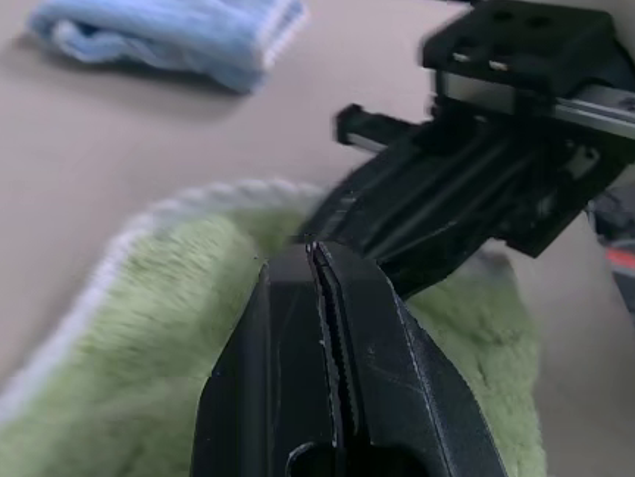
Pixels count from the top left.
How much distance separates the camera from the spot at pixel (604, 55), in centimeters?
Estimated at 12.9 cm.
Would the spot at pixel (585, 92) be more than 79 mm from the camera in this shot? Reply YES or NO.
YES.
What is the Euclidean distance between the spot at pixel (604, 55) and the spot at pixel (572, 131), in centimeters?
About 1.7 cm.
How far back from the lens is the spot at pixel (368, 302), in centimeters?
7.4 cm from the camera.
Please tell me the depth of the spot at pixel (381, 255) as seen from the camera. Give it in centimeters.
Roughly 11.9 cm from the viewpoint.
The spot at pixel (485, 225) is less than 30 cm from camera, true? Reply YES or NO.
YES.
